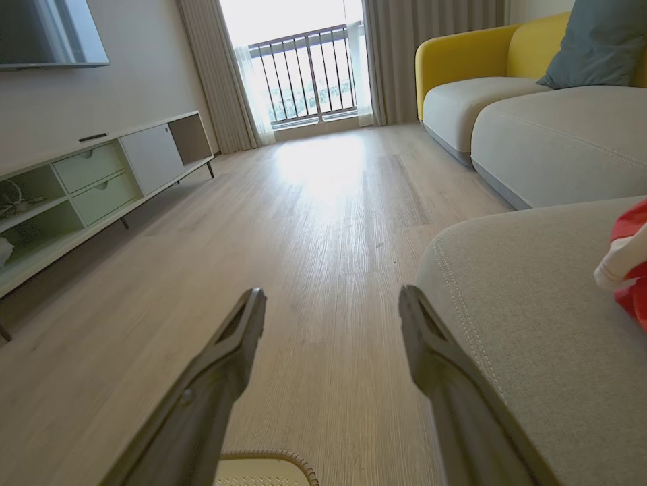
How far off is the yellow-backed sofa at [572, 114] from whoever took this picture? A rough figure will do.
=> 3ft
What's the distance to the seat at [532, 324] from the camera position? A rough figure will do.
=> 1ft
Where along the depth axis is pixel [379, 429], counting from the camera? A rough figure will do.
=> 2ft
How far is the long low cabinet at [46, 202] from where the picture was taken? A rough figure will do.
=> 4ft
